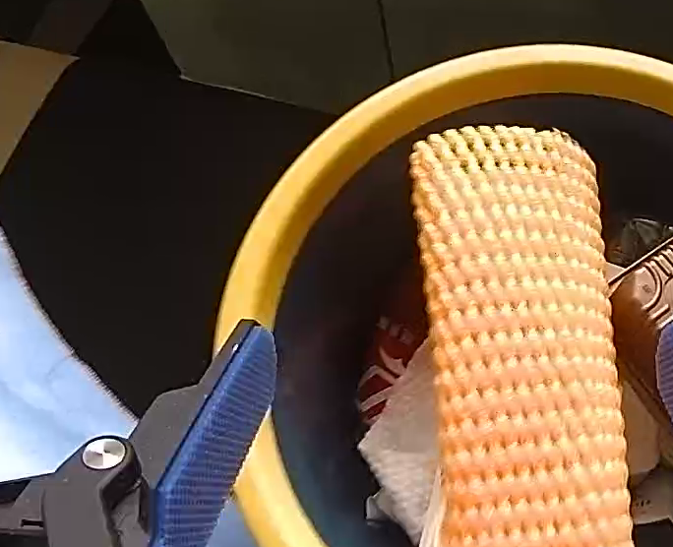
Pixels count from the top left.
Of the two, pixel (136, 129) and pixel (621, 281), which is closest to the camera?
pixel (621, 281)
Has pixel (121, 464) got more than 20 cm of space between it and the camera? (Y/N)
N
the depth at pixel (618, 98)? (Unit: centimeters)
20.7
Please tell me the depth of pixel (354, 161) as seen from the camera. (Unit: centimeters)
21.5
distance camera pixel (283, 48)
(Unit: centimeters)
78.6
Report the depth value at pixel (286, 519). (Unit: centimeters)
17.6
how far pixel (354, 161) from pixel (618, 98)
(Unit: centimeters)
10.4
